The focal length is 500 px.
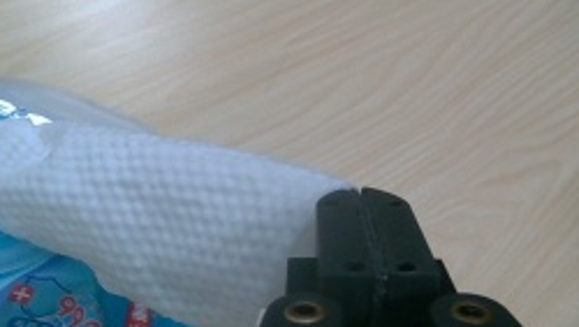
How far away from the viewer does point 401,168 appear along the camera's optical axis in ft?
1.047

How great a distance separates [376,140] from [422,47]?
10.6cm

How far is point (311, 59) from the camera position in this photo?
0.364 meters

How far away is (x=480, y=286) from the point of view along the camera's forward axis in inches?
10.93

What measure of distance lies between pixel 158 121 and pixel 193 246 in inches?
7.67

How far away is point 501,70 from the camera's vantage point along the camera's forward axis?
0.388 metres

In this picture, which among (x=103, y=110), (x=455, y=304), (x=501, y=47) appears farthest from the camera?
(x=501, y=47)

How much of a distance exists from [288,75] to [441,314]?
294mm

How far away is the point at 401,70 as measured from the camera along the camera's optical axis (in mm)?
371

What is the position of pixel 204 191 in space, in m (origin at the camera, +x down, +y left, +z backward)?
(0.007, 0.021, -0.126)

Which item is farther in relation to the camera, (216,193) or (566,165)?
(566,165)

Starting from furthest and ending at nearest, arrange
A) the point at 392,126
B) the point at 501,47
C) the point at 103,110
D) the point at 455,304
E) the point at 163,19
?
1. the point at 501,47
2. the point at 163,19
3. the point at 392,126
4. the point at 103,110
5. the point at 455,304

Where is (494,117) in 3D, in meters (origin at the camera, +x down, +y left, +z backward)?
(-0.033, -0.148, -0.358)

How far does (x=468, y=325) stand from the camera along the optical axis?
6.6 cm

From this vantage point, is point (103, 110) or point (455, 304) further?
point (103, 110)

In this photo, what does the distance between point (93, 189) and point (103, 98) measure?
0.197m

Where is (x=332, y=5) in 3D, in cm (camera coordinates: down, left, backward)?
(-12.3, -3.4, -40.3)

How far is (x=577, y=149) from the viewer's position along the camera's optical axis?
0.352 m

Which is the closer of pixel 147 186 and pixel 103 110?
pixel 147 186

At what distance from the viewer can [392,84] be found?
1.186ft

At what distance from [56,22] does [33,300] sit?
0.760 feet

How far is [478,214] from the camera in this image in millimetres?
306
